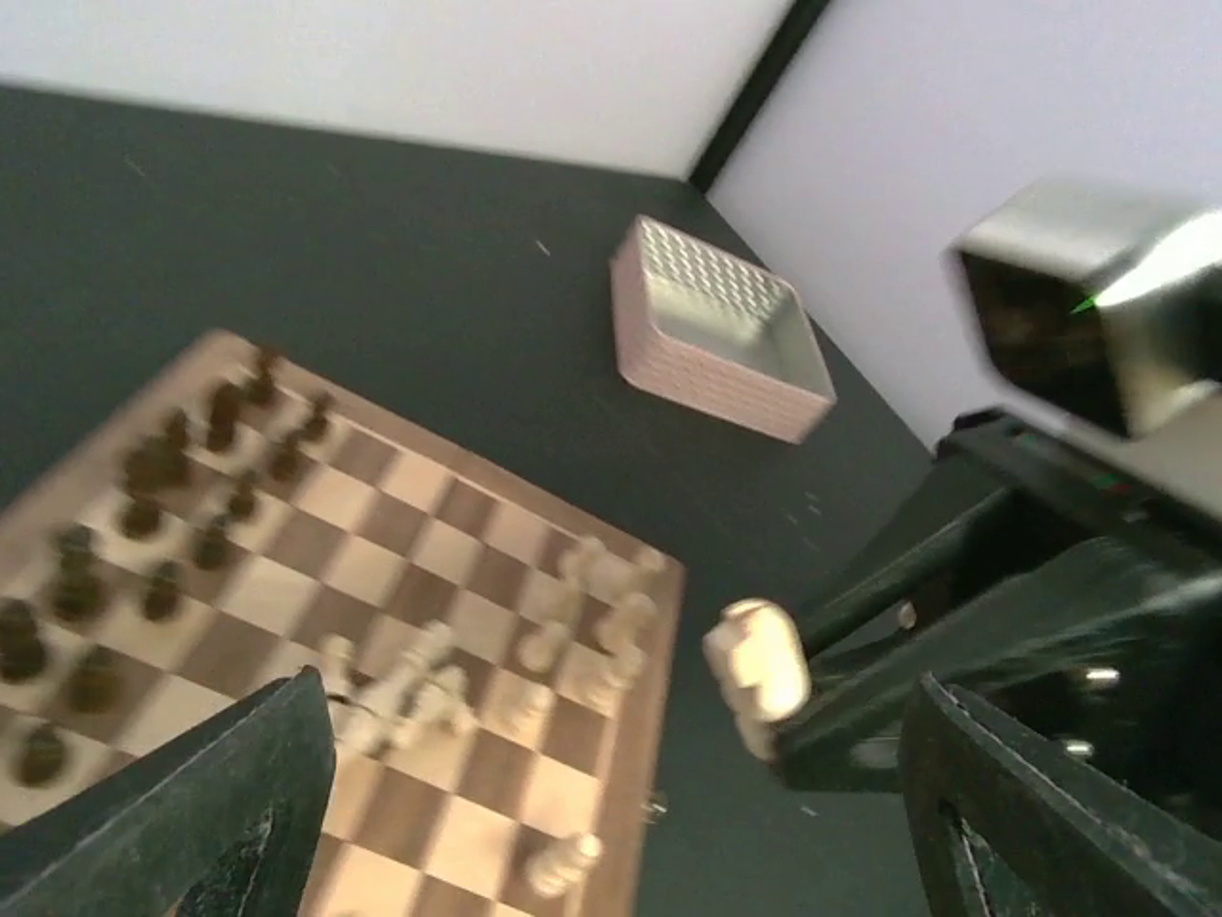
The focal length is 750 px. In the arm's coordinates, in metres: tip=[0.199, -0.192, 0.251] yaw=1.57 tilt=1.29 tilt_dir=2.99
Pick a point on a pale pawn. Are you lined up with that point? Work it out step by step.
Pale pawn: pixel (566, 860)
Spot straight below the gripper: below the picture
Gap right in the picture ≈ 0.074 m
Gap up in the picture ≈ 0.050 m
Picture right, in the arm's axes = (cos(yaw), sin(yaw)) = (cos(1.57), sin(1.57)) = (0.001, 1.000)
Picture up, in the arm's axes = (-sin(yaw), cos(yaw)) = (-1.000, 0.001)
Move = gap right × picture right + gap up × picture up = 0.074 × (0.001, 1.000) + 0.050 × (-1.000, 0.001) = (-0.050, 0.074) m
New position = tip + move = (0.199, -0.192) + (-0.050, 0.074) = (0.149, -0.118) m
Distance to move = √((-0.050)² + 0.074²) = 0.089 m
Lined up (within 0.02 m)? 0.089 ≥ 0.02, so no
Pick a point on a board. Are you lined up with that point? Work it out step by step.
Board: pixel (396, 533)
Spot straight below the gripper: below the picture
Gap right in the picture ≈ -0.013 m
Gap up in the picture ≈ 0.192 m
Picture right, in the arm's axes = (cos(yaw), sin(yaw)) = (cos(1.57), sin(1.57)) = (0.001, 1.000)
Picture up, in the arm's axes = (-sin(yaw), cos(yaw)) = (-1.000, 0.001)
Move = gap right × picture right + gap up × picture up = -0.013 × (0.001, 1.000) + 0.192 × (-1.000, 0.001) = (-0.192, -0.013) m
New position = tip + move = (0.199, -0.192) + (-0.192, -0.013) = (0.007, -0.205) m
Distance to move = √((-0.192)² + (-0.013)²) = 0.192 m
Lined up (within 0.02 m)? 0.192 ≥ 0.02, so no
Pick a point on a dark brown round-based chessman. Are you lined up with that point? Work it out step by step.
Dark brown round-based chessman: pixel (44, 753)
Spot straight below the gripper: below the picture
Gap right in the picture ≈ -0.098 m
Gap up in the picture ≈ 0.055 m
Picture right, in the arm's axes = (cos(yaw), sin(yaw)) = (cos(1.57), sin(1.57)) = (0.001, 1.000)
Picture up, in the arm's axes = (-sin(yaw), cos(yaw)) = (-1.000, 0.001)
Move = gap right × picture right + gap up × picture up = -0.098 × (0.001, 1.000) + 0.055 × (-1.000, 0.001) = (-0.055, -0.098) m
New position = tip + move = (0.199, -0.192) + (-0.055, -0.098) = (0.144, -0.290) m
Distance to move = √((-0.055)² + (-0.098)²) = 0.112 m
Lined up (within 0.02 m)? 0.112 ≥ 0.02, so no
